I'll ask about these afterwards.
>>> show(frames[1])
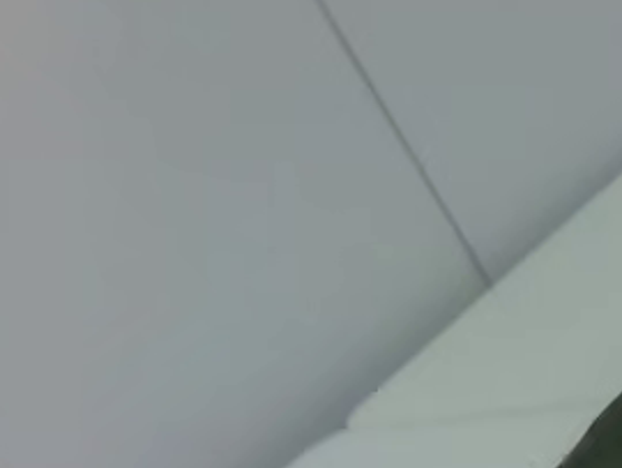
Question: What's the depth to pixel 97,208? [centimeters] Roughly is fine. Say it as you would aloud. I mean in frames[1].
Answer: Ninety-six centimetres

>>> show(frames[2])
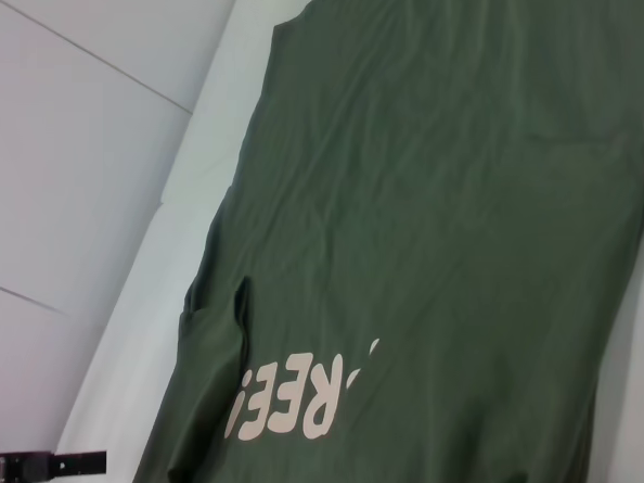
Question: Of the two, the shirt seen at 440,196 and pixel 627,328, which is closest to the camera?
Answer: Pixel 627,328

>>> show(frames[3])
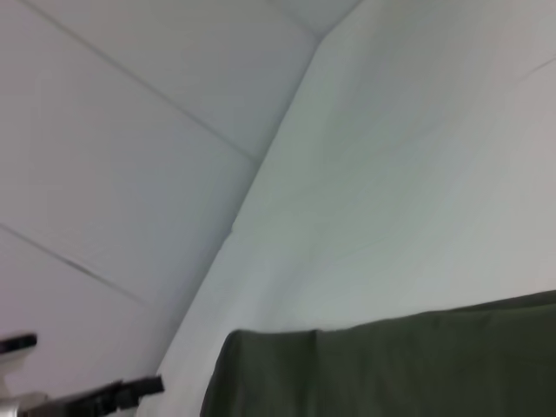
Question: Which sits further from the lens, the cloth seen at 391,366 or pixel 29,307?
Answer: Pixel 29,307

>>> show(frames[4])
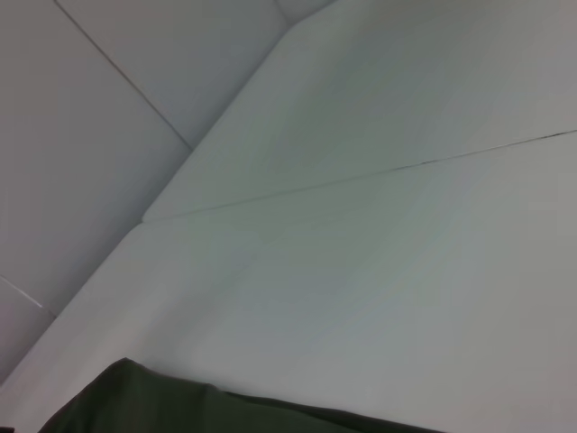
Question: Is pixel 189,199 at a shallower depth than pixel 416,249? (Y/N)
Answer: N

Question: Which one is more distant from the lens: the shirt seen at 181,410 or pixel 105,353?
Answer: Pixel 105,353

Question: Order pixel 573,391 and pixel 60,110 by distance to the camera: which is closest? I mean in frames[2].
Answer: Pixel 573,391

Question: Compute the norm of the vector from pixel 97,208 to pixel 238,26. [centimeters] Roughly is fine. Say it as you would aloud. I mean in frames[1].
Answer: Seventeen centimetres

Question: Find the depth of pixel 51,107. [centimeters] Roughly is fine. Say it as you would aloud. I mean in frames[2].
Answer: One hundred two centimetres

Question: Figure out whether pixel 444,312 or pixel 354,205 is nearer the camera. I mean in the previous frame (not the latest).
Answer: Pixel 444,312

